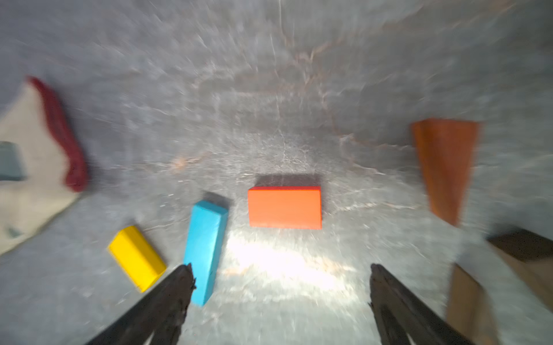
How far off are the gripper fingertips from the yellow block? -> Around 178 mm.
